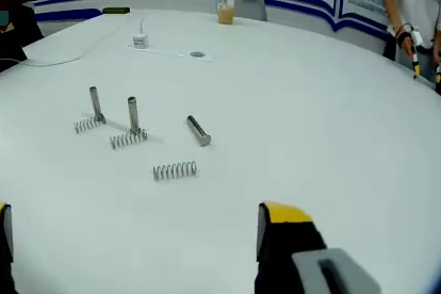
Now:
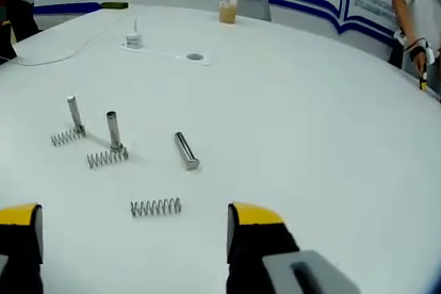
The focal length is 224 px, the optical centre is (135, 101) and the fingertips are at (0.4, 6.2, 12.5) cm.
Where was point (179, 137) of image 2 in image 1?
[191, 120]
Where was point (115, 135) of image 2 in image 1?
[135, 119]
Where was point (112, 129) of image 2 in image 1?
[132, 113]
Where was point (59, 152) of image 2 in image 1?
[81, 138]
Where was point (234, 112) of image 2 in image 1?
[237, 99]
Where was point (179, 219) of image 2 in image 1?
[197, 186]
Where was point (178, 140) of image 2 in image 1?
[190, 121]
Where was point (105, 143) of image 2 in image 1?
[125, 127]
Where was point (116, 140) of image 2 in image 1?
[135, 124]
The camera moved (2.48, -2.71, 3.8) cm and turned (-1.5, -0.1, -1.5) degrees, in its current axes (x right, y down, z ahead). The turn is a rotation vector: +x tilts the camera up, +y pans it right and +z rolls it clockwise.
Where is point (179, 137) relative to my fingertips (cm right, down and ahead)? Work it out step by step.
Match in image 1: (191, 120)
Lens distortion: too large to triangulate
Depth: about 29.1 cm
Right of the camera = (x - centre x) * depth / focal length = (179 - 135) * 29.1 / 224 = 5.7 cm
Down from the camera = (y - centre y) * depth / focal length = (137 - 101) * 29.1 / 224 = 4.7 cm
From the fingertips = (right, down, depth) - fingertips = (5.7, 4.7, 29.1) - (0.4, 6.2, 12.5) = (5.3, -1.5, 16.6) cm
Between the fingers? no
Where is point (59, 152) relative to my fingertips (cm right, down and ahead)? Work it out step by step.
Match in image 1: (81, 138)
Lens distortion: too large to triangulate
Depth: about 29.5 cm
Right of the camera: about -10.7 cm
Down from the camera: about 7.2 cm
From the fingertips = (right, down, depth) - fingertips = (-10.7, 7.2, 29.5) - (0.4, 6.2, 12.5) = (-11.1, 1.0, 17.0) cm
Between the fingers? no
